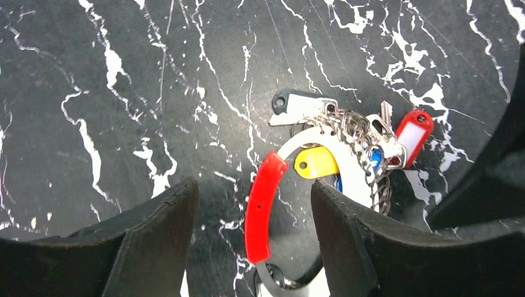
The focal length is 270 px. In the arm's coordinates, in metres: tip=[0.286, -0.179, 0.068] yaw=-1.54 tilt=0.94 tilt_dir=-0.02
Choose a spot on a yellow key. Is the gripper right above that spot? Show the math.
Yellow key: at (316, 165)
Going straight down, the gripper lands at: (249, 179)
Offset right in the image ≈ 0.049 m
Offset up in the image ≈ 0.010 m
Image right, in the arm's axes = (cos(yaw), sin(yaw)) = (cos(-1.54), sin(-1.54)) = (0.031, -1.000)
Image up, in the arm's axes = (-sin(yaw), cos(yaw)) = (1.000, 0.031)
Move = offset right · image right + offset up · image up = 0.049 · (0.031, -1.000) + 0.010 · (1.000, 0.031) = (0.012, -0.049) m
Target = tip + move = (0.286, -0.179) + (0.012, -0.049) = (0.298, -0.228) m
Distance to move = √(0.012² + (-0.049)²) = 0.050 m
Lined up (within 0.02 m)? 0.050 ≥ 0.02, so no
